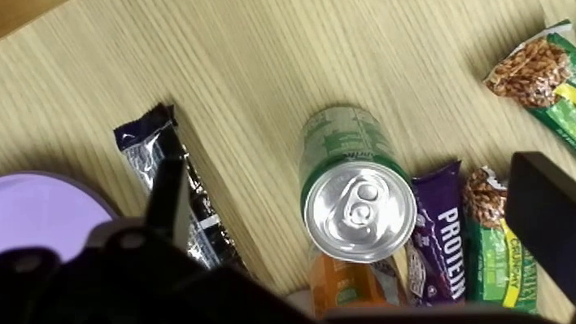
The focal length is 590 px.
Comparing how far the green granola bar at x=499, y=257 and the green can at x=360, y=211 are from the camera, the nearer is the green can.
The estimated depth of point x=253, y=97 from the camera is 38.1 cm.
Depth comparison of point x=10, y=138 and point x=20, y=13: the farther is point x=20, y=13.
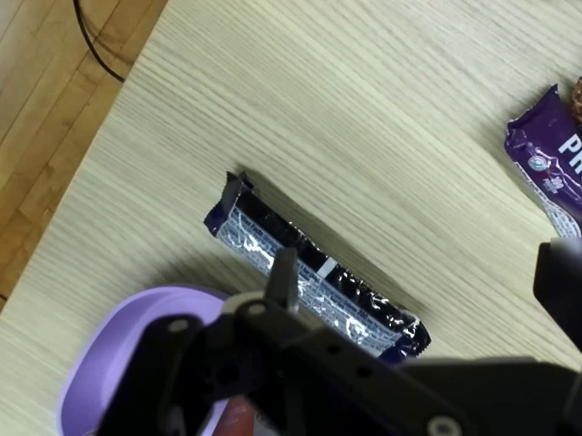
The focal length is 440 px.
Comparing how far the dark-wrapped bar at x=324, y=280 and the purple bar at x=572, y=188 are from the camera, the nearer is the purple bar.
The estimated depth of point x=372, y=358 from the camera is 8.5 cm.
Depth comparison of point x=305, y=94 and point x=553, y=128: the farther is point x=305, y=94.
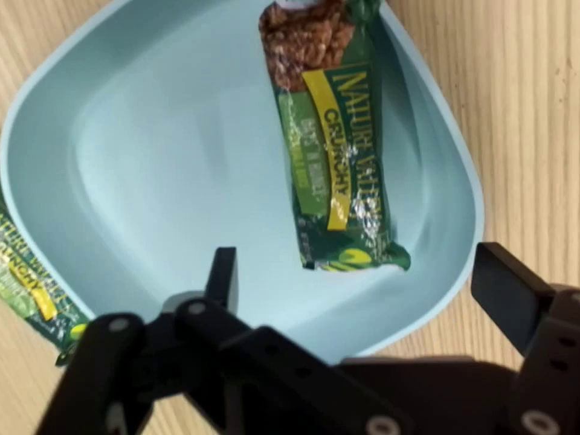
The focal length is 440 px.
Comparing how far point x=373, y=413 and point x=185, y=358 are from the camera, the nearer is point x=373, y=413.
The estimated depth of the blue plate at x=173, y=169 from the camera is 21.3 cm.
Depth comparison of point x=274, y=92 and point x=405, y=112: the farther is point x=405, y=112.
